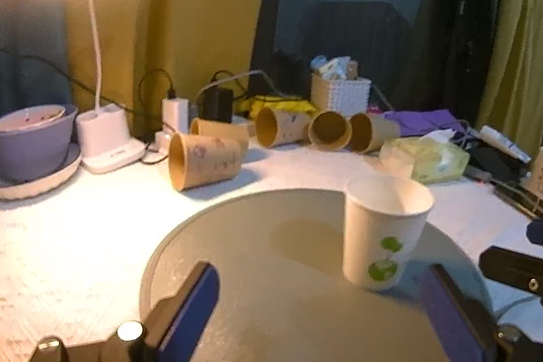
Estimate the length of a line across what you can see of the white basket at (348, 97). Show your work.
True size ≈ 12.0 cm
Opposite edges: (311, 93), (369, 99)
Size in the image = √((369 − 311)² + (99 − 93)²) = 58 px
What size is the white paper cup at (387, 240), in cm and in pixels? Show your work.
True size ≈ 9.9 cm
Opposite edges: (386, 289), (390, 175)
Size in the image = √((390 − 386)² + (289 − 175)²) = 114 px
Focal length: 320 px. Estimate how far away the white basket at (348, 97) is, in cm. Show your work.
Depth = focal length × true size / size in the image = 320 × 12.0 / 58 = 66.2 cm
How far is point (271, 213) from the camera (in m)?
0.351
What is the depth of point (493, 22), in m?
0.940
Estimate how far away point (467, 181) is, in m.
0.494
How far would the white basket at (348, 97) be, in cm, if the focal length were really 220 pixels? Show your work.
Depth = focal length × true size / size in the image = 220 × 12.0 / 58 = 45.5 cm
